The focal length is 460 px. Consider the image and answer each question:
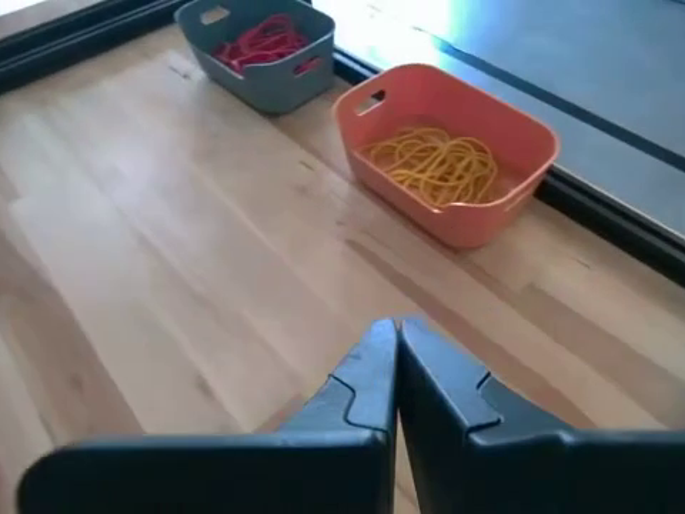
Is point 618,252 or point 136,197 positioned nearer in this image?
point 618,252

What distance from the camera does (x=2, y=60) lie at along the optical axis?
51.2 cm

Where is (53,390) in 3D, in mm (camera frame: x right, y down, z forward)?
(-180, 83, 293)

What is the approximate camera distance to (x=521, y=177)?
0.357 meters

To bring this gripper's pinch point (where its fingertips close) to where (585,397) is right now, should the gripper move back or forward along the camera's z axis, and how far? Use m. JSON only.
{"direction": "forward", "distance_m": 0.159}

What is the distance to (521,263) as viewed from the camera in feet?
1.071

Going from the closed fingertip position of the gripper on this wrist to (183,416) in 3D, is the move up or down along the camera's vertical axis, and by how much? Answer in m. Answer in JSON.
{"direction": "down", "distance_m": 0.076}

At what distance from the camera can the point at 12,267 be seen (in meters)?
0.354

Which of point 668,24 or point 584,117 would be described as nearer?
point 584,117

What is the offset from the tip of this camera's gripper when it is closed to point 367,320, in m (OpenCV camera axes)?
(0.003, 0.023, 0.199)

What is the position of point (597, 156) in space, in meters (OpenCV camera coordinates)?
(0.894, -0.353, 1.591)

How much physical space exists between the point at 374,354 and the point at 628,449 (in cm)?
5.0

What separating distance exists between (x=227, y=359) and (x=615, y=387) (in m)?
0.238

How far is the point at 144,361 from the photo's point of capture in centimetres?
30.0

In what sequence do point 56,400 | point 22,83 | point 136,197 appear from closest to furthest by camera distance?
1. point 56,400
2. point 136,197
3. point 22,83

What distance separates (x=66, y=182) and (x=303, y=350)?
0.892ft

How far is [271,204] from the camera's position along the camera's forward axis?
37.6cm

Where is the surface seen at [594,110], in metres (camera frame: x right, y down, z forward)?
(0.966, -0.561, 1.737)

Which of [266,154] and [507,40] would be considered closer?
[266,154]

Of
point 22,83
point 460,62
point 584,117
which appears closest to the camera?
point 22,83

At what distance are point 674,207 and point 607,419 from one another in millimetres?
1501

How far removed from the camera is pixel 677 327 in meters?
0.289

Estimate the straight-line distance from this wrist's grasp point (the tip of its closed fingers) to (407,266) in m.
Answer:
0.226

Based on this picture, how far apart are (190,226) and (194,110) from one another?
0.498 ft

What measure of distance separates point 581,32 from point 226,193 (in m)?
2.274

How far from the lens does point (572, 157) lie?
62.77 inches

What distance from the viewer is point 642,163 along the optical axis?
1.553 m
